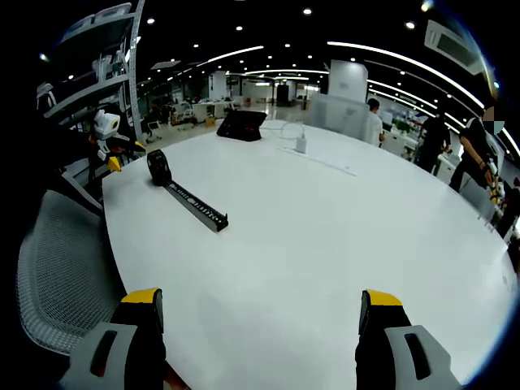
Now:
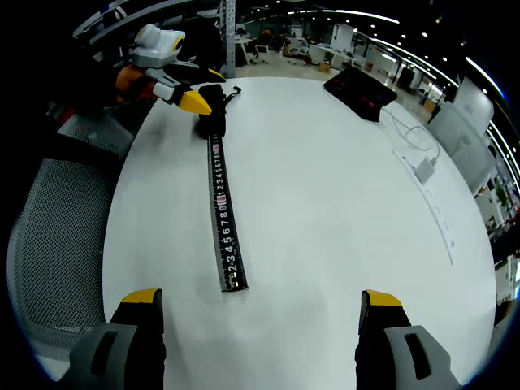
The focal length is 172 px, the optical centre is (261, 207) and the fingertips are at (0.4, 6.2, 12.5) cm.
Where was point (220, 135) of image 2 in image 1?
[171, 178]
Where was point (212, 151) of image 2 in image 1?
[172, 188]
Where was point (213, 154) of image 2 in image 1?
[174, 190]
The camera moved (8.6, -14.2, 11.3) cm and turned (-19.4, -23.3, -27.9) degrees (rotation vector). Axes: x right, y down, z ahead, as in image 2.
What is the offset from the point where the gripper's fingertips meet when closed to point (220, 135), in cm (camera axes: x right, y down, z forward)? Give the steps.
Match in image 1: (171, 178)
Lens distortion: too large to triangulate
Depth by eye: about 25.5 cm
Right of the camera: about -6.5 cm
Down from the camera: about -11.6 cm
From the fingertips = (right, down, depth) - fingertips = (-6.5, -11.6, 25.5) - (0.4, 6.2, 12.5) = (-6.9, -17.8, 13.0) cm
If I closed now, would that point be between the fingertips? no
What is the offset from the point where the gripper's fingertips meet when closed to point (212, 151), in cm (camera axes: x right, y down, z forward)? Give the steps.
Match in image 1: (172, 188)
Lens distortion: too large to triangulate
Depth by eye: about 23.1 cm
Right of the camera: about -7.0 cm
Down from the camera: about -8.0 cm
From the fingertips = (right, down, depth) - fingertips = (-7.0, -8.0, 23.1) - (0.4, 6.2, 12.5) = (-7.4, -14.2, 10.6) cm
If I closed now, would that point be between the fingertips? no
